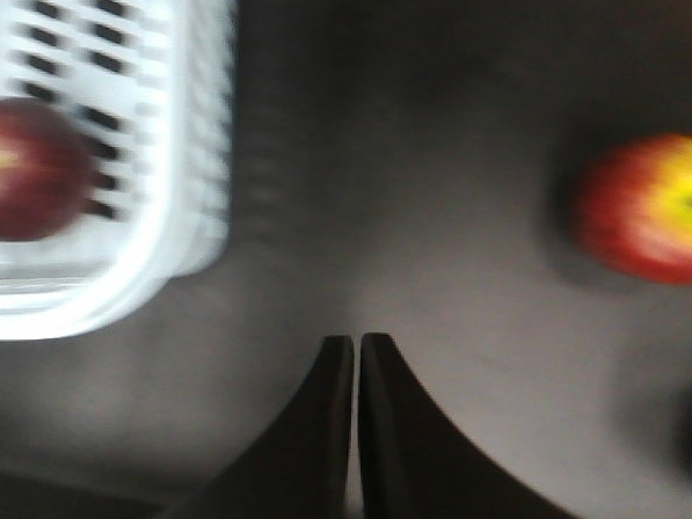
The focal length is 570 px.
From the camera's viewpoint, the closer of the spot at pixel (424, 414) and the spot at pixel (524, 445) is the spot at pixel (424, 414).
The spot at pixel (407, 253) appears at a camera distance of 0.33 meters.
Relative to the camera, the spot at pixel (301, 131) sits at a depth of 0.34 meters.
From the lens, the spot at pixel (359, 292) is about 0.33 meters away.
The camera sees the spot at pixel (519, 466) at a depth of 0.32 meters.
The camera sees the spot at pixel (274, 444) at a depth of 0.08 meters.
